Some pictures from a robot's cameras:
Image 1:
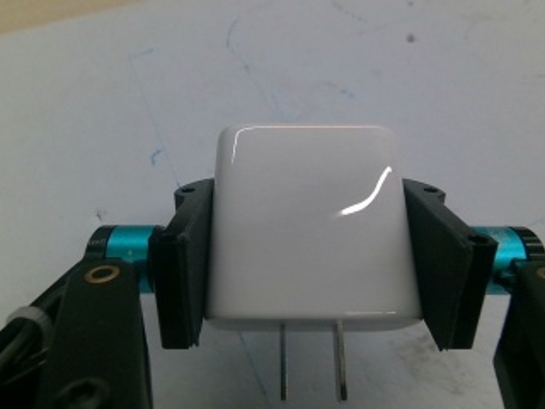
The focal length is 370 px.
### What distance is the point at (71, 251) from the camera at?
That's 13.5 cm.

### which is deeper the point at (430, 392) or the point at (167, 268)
The point at (430, 392) lies farther out.

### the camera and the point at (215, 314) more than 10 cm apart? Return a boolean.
False

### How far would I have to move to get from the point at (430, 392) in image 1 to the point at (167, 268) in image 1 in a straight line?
It's about 9.2 cm.

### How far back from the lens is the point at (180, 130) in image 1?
The camera is 16.6 cm from the point at (180, 130) in image 1.

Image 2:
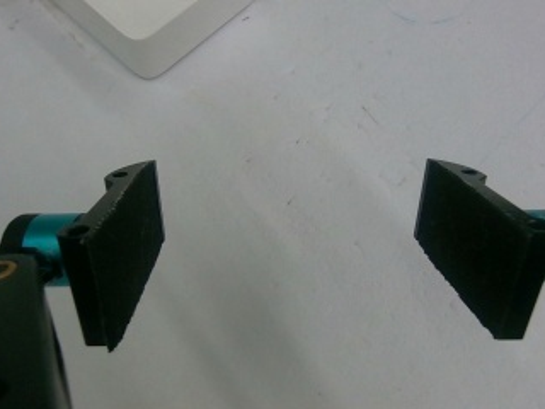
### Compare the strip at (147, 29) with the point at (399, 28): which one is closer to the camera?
The nearer one is the strip at (147, 29).

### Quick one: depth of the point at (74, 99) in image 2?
Around 18.1 cm.

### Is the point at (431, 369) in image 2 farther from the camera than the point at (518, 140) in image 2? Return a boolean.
False

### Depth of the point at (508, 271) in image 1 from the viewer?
Its depth is about 7.8 cm.

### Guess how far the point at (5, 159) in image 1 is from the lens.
Depth: 15.7 cm.

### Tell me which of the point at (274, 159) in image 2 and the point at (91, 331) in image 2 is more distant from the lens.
That would be the point at (274, 159) in image 2.

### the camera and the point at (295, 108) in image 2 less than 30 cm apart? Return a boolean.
True

